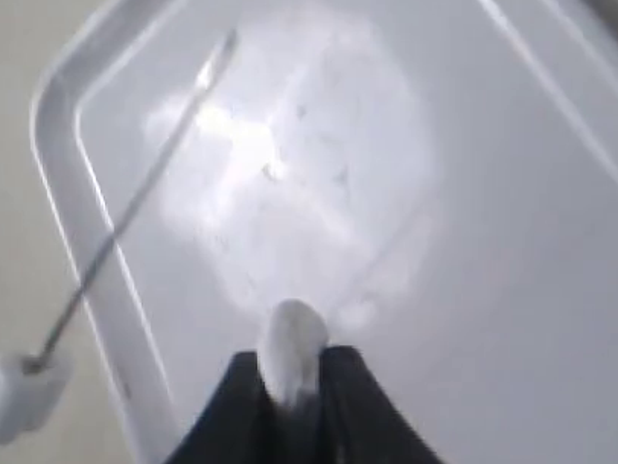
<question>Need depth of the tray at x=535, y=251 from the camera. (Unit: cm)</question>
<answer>18.7 centimeters</answer>
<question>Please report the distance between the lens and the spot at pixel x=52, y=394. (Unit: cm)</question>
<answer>29.8 centimeters</answer>
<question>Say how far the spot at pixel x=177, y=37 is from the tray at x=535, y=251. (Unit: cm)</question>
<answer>15.5 centimeters</answer>
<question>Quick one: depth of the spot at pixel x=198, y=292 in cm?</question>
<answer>25.2 centimeters</answer>
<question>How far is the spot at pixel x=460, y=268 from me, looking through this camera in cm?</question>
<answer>19.8 centimeters</answer>
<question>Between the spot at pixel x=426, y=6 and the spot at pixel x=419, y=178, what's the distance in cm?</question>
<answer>5.0 centimeters</answer>
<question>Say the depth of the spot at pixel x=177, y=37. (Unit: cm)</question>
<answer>27.3 centimeters</answer>
